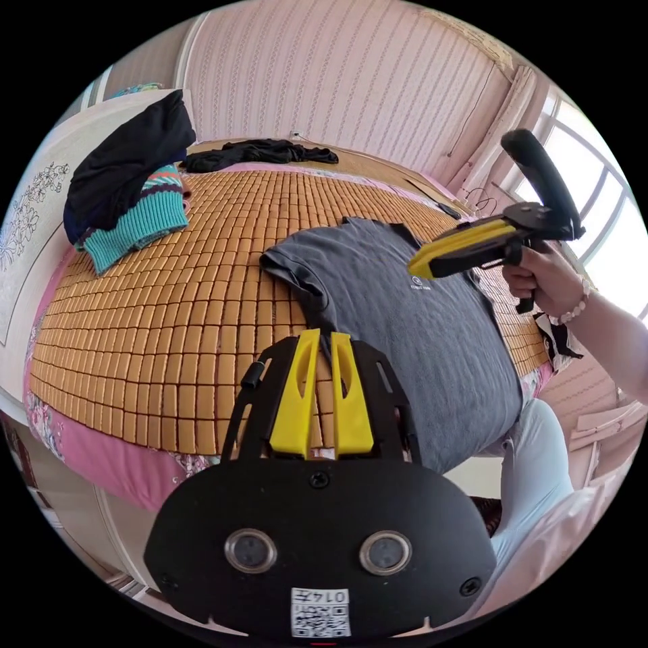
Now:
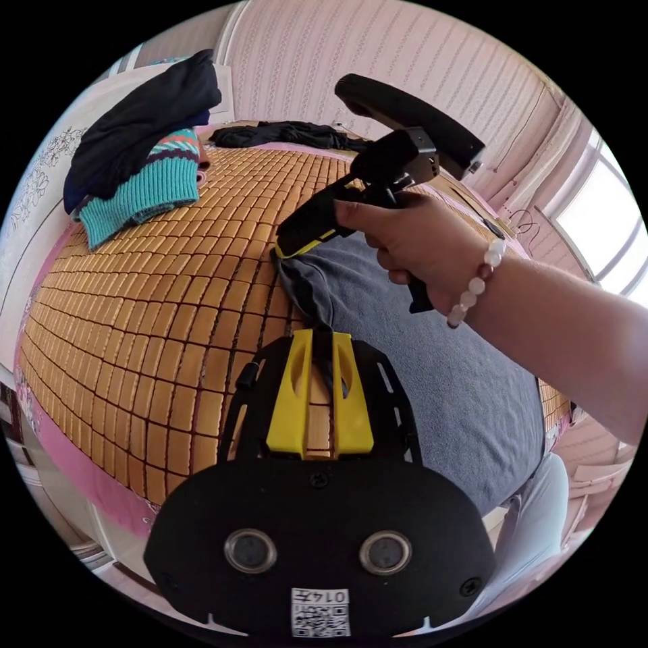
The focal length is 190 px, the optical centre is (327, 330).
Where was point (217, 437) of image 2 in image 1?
[234, 384]
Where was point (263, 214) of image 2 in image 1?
[243, 231]
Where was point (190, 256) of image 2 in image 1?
[193, 269]
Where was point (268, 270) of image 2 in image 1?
[254, 271]
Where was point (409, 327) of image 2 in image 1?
[362, 296]
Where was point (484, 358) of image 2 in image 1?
[434, 313]
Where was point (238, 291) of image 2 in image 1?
[236, 287]
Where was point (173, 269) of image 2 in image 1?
[182, 279]
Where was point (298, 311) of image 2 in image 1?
[279, 295]
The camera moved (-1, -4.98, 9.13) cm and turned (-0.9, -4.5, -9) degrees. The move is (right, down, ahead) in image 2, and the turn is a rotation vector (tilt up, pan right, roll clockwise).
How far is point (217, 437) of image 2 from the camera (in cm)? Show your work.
In image 1: (234, 384)
Lens distortion: too large to triangulate
Estimated depth ~ 14.0 cm
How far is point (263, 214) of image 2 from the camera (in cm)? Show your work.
In image 1: (243, 231)
Lens distortion: too large to triangulate
Estimated depth ~ 27.8 cm
